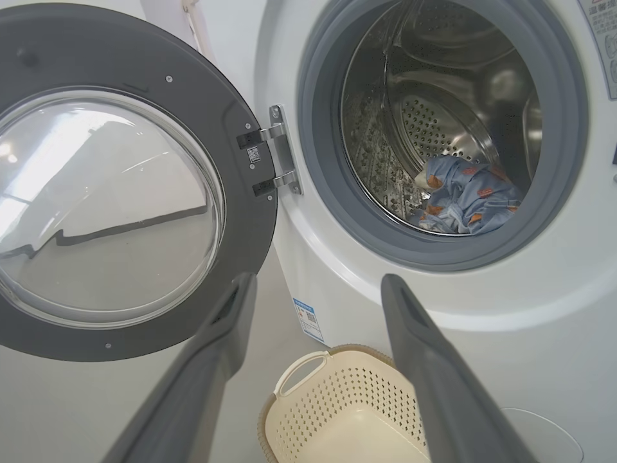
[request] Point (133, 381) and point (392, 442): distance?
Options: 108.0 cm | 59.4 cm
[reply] 59.4 cm
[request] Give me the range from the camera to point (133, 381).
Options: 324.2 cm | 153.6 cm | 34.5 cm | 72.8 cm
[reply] 72.8 cm
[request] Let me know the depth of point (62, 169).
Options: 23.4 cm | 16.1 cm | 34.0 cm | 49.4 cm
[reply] 34.0 cm
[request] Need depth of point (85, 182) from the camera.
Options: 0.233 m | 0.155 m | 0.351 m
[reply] 0.351 m
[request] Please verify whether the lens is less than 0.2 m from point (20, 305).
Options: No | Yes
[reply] No
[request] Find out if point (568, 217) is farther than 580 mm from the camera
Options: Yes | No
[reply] No
